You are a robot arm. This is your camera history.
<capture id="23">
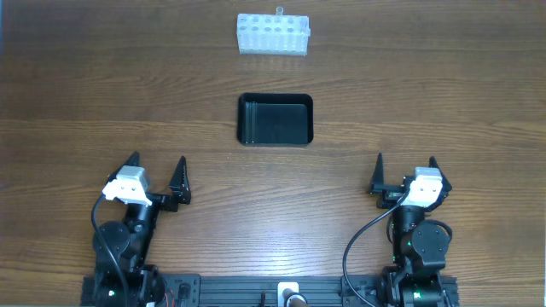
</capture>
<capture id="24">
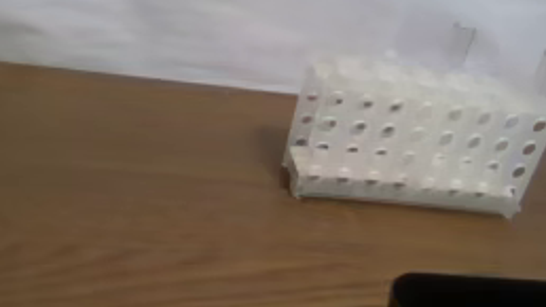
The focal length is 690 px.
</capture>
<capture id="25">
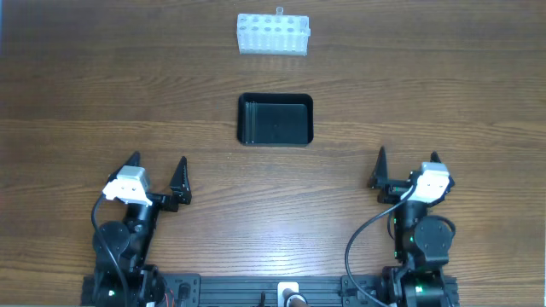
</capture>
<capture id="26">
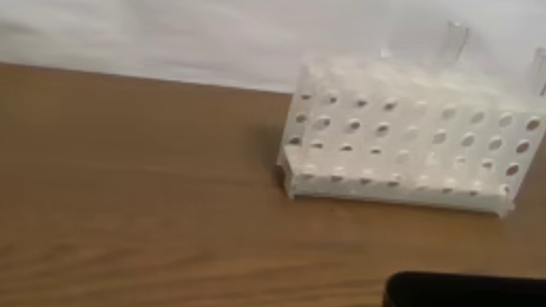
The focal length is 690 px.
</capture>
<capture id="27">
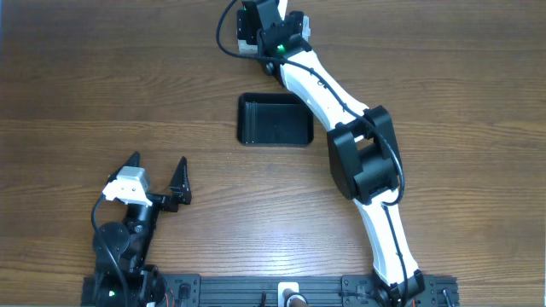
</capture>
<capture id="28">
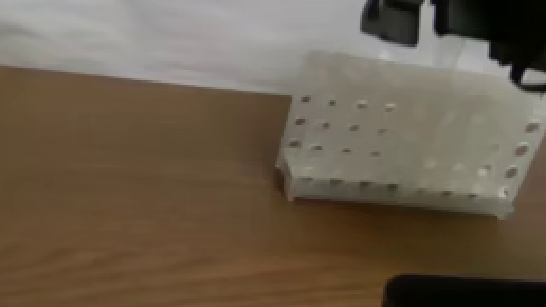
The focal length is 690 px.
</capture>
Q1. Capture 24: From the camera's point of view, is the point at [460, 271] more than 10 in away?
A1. yes

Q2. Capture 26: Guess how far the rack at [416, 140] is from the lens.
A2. The camera depth at the rack at [416, 140] is 19.7 in.

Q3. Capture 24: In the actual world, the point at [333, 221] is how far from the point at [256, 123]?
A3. The point at [333, 221] and the point at [256, 123] are 5.7 in apart.

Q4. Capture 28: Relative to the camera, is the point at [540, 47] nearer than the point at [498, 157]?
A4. yes

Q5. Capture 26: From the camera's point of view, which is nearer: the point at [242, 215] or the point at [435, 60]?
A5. Comparing the point at [242, 215] with the point at [435, 60], the nearer to the camera is the point at [242, 215].

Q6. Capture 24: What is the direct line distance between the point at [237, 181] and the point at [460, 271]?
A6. The distance separating the point at [237, 181] and the point at [460, 271] is roughly 6.5 in.

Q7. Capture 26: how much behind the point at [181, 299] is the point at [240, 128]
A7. From the viewpoint, the point at [240, 128] is farther than the point at [181, 299] by approximately 8.0 in.

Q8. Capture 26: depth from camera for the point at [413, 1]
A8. From the look of it, the point at [413, 1] is 25.6 in from the camera.

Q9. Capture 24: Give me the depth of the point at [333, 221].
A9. The distance between the lens and the point at [333, 221] is 19.0 in.

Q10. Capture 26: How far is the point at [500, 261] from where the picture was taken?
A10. The distance from the camera to the point at [500, 261] comes out to 19.2 in.

